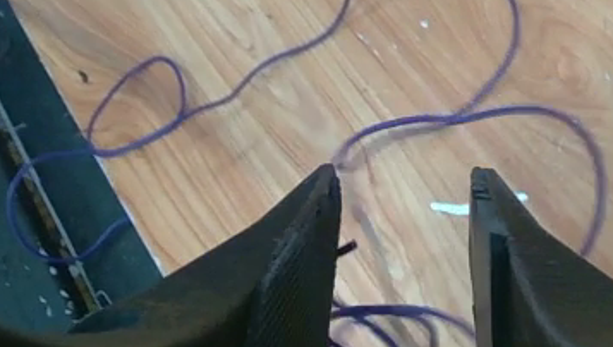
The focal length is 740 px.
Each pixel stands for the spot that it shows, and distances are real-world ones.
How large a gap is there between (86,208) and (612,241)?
21.7 centimetres

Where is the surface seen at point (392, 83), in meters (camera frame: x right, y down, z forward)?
(0.033, -0.034, 0.277)

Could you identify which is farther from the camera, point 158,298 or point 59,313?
point 59,313

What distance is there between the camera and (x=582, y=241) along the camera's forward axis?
233mm

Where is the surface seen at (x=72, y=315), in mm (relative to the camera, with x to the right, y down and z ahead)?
(-90, 55, 319)

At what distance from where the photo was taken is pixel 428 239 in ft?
0.843

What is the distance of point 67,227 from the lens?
339mm

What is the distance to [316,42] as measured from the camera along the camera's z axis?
297mm

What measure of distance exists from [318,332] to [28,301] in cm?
24.0

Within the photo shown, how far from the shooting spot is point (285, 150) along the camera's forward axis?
0.956ft

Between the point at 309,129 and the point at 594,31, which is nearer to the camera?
the point at 594,31

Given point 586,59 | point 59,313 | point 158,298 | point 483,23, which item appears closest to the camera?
point 158,298

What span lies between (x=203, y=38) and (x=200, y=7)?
0.016 metres

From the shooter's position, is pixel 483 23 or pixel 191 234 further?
pixel 191 234

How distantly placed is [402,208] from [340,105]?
0.160 feet

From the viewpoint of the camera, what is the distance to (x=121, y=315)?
82 millimetres

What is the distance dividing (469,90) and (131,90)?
151 mm

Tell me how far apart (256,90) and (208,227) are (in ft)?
0.186

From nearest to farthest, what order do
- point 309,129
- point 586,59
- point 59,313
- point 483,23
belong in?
point 586,59 < point 483,23 < point 309,129 < point 59,313

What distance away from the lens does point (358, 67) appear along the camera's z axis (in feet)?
0.936

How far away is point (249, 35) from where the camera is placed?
31.2 centimetres

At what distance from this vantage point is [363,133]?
0.911 ft

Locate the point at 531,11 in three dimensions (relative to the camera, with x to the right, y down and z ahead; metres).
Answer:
(0.082, -0.059, 0.258)
